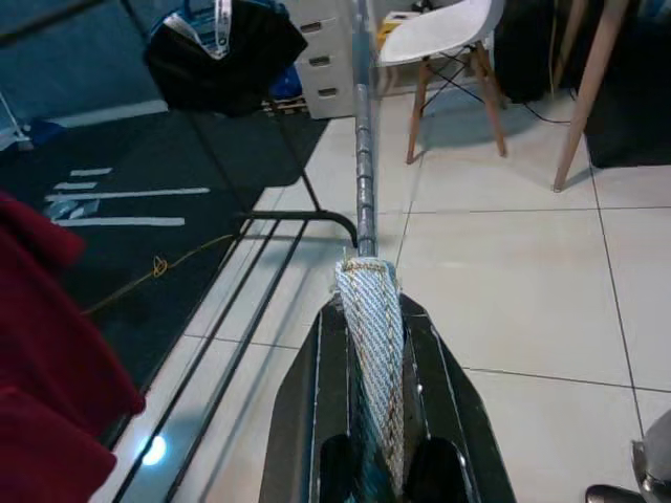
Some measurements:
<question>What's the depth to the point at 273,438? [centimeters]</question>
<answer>about 6.8 centimeters</answer>
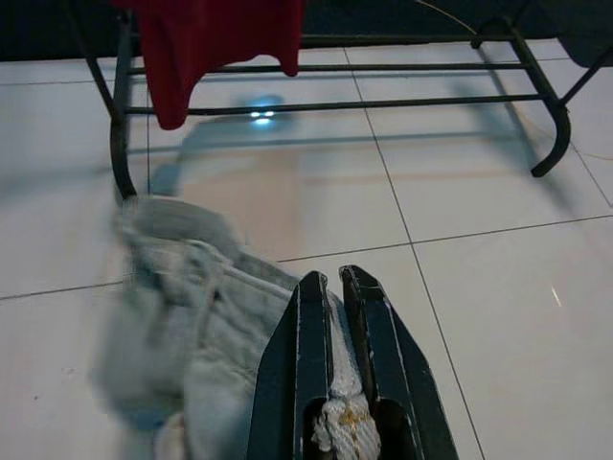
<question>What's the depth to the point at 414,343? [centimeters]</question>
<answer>about 8.2 centimeters</answer>
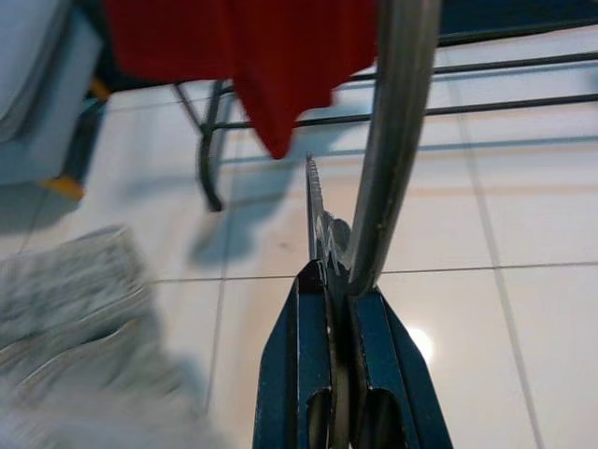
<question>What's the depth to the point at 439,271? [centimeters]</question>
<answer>about 67.0 centimeters</answer>
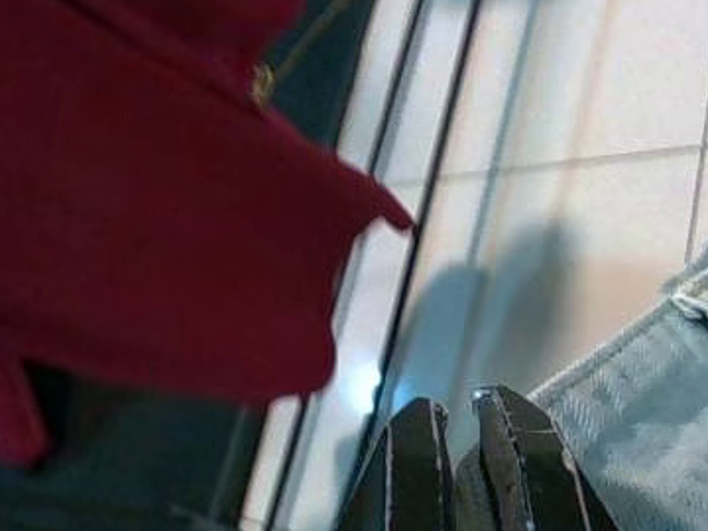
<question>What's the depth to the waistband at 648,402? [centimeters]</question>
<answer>about 13.8 centimeters</answer>
